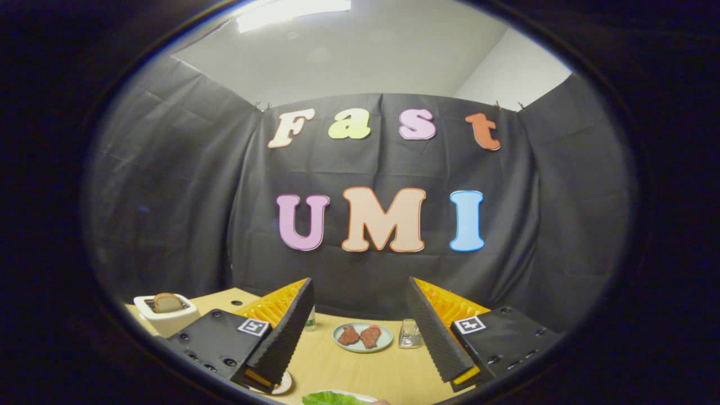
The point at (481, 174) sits 75.2 cm from the camera.
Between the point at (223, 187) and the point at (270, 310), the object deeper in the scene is the point at (223, 187).
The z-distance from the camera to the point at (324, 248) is 81.3 cm.
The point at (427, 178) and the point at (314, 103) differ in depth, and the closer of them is the point at (427, 178).
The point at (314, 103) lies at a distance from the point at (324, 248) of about 108.1 cm.
